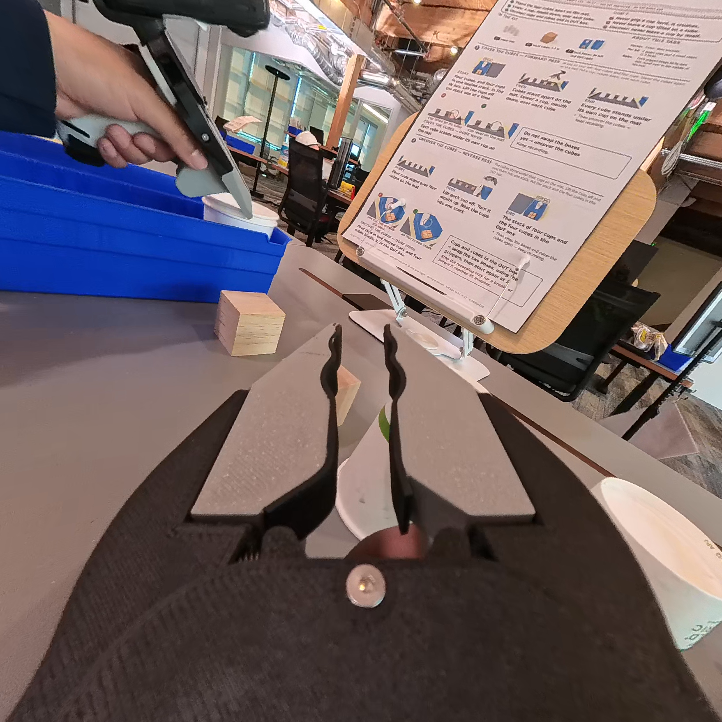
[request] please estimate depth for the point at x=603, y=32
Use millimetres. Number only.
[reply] 391
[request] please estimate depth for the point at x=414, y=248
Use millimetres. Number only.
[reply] 441
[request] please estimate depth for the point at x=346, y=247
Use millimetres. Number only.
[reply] 491
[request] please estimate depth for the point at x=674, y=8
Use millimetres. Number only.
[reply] 366
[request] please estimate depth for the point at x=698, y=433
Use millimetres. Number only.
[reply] 3494
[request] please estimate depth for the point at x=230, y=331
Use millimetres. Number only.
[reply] 335
